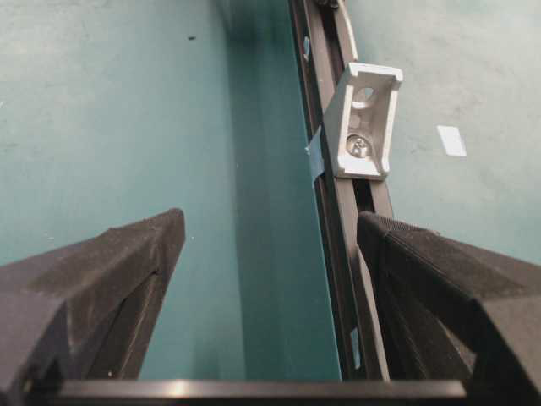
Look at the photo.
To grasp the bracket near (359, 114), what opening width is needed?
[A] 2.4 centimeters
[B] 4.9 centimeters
A
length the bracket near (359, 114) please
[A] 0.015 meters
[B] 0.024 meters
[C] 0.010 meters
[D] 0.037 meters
D
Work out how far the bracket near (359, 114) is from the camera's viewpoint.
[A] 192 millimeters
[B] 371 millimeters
A
